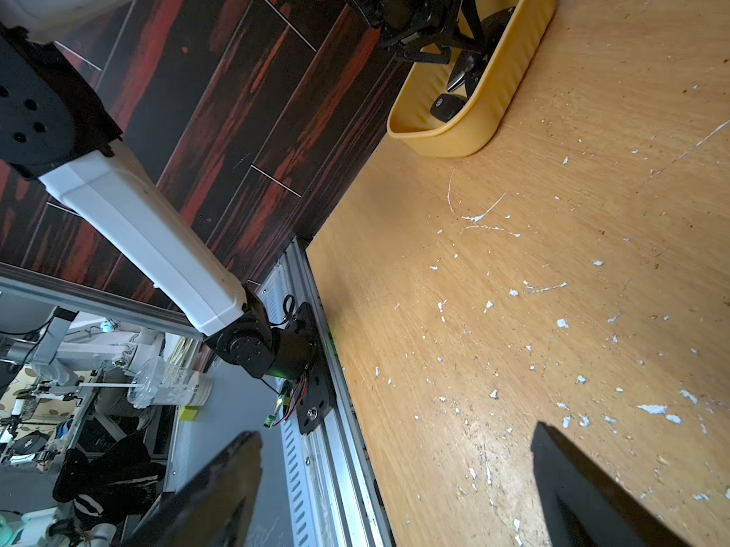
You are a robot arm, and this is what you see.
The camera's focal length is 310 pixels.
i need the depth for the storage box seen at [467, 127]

Looks like 33.6 cm.

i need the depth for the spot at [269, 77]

Looks like 54.2 cm.

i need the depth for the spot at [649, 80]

Looks like 24.6 cm.

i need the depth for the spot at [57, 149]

Looks like 26.0 cm.

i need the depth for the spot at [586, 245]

Looks like 24.0 cm.

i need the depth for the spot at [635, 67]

Looks like 25.9 cm.

